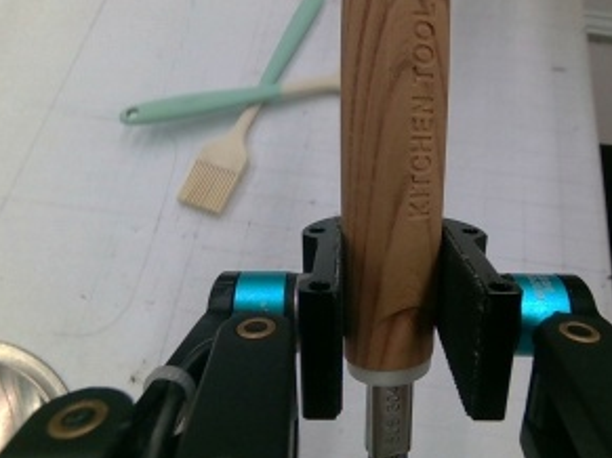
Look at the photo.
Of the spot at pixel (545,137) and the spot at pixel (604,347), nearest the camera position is the spot at pixel (604,347).
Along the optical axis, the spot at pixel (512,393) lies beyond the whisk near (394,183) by 150 mm.
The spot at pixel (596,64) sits 1072 mm from the camera.
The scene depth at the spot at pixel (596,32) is 1091 mm.
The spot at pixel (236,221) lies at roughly 285 mm from the camera.
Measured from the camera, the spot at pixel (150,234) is 285 mm away.
